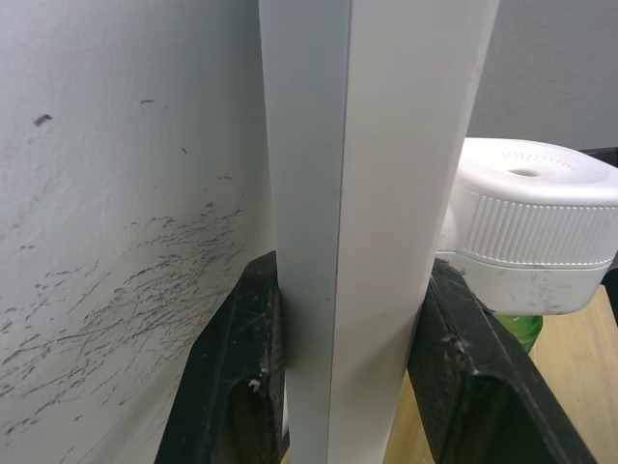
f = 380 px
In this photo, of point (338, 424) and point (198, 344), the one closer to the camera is point (198, 344).
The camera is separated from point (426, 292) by 71 millimetres.
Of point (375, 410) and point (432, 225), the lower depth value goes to point (432, 225).
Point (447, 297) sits 69 millimetres from the camera.
